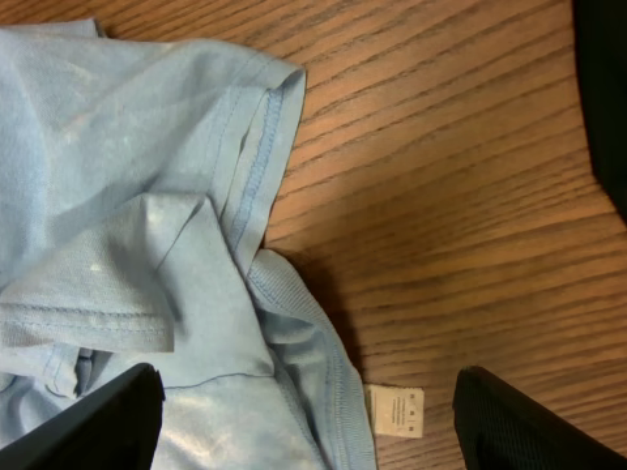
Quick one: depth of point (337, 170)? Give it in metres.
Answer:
Measured from the camera, point (337, 170) is 0.191 m away.
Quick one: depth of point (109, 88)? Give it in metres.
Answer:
Measured from the camera, point (109, 88) is 0.172 m away.
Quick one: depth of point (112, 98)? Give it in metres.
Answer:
Measured from the camera, point (112, 98) is 0.169 m away.
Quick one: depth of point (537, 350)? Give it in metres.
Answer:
Measured from the camera, point (537, 350) is 0.193 m away.
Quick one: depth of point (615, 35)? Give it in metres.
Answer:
Measured from the camera, point (615, 35) is 0.165 m away.
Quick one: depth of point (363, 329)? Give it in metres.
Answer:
Measured from the camera, point (363, 329) is 0.202 m away.
